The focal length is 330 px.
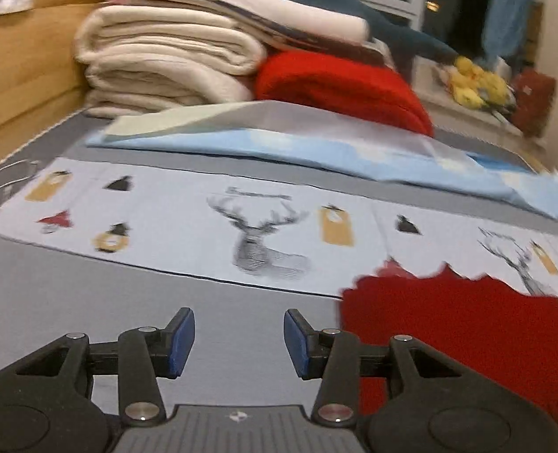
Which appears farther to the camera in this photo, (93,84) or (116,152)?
(93,84)

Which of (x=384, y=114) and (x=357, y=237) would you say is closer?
(x=357, y=237)

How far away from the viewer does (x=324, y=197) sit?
2.305ft

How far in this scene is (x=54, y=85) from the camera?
0.773 m

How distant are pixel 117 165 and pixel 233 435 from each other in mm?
755

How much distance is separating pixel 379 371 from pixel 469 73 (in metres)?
1.830

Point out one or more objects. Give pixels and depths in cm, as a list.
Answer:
- red blanket (343, 87): 84.7 cm
- light blue pillow (317, 153): 84.3 cm

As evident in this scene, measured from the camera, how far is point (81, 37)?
788mm

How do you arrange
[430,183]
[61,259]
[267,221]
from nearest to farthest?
[61,259] → [267,221] → [430,183]

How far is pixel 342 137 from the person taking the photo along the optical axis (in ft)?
3.025

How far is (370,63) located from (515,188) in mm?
624

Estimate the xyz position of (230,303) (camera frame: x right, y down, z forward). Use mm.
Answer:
(-64, 104, 434)

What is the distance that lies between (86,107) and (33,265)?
0.726m

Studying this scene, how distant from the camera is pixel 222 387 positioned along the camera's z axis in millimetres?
332

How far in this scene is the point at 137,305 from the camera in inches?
15.84

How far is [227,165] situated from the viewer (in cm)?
75.8

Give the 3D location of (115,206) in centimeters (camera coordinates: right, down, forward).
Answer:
(-30.5, -3.9, 56.6)

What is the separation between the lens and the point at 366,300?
1.545 ft
